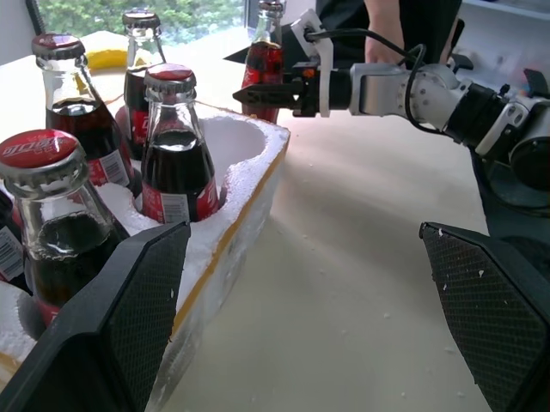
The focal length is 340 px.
the surface at x=449, y=219 or the surface at x=46, y=312 nearer to camera
=> the surface at x=46, y=312
How far into the scene is the surface at x=271, y=242, counting from the camera?
=> 33.8 centimeters
In this picture, how far from the camera is the surface at x=129, y=293?
=> 6.4 centimeters
Along the viewing direction, how far away is the surface at x=192, y=217?
=> 22.1 centimeters
From this vantage point, how far off is the surface at x=547, y=187?
=> 31.4 centimeters
How far from the camera would you say the surface at x=39, y=155 is?
=> 12.1 centimeters
